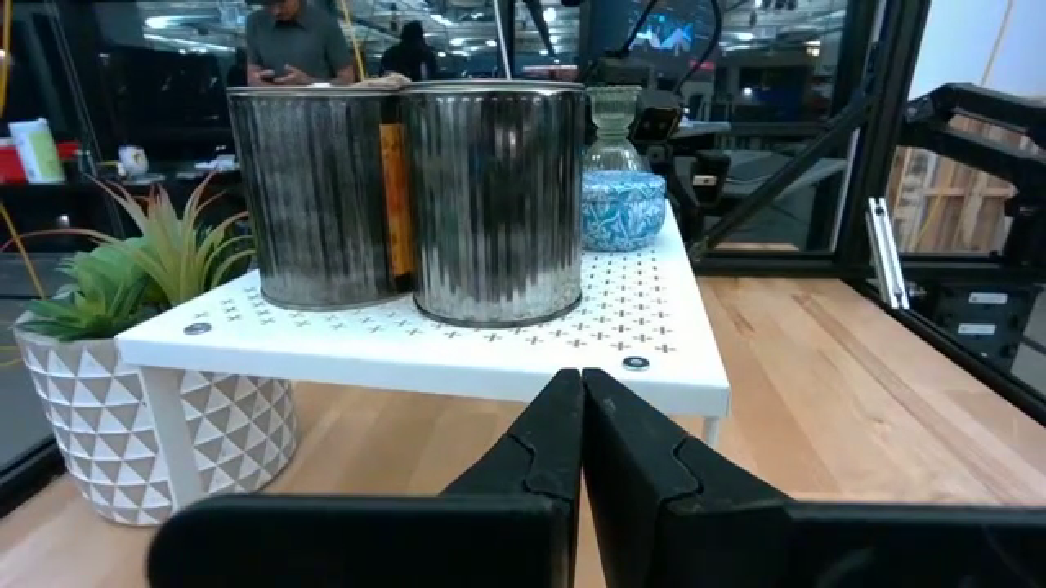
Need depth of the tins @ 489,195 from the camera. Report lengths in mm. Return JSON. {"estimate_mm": 191}
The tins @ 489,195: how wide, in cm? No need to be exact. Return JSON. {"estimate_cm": 6}
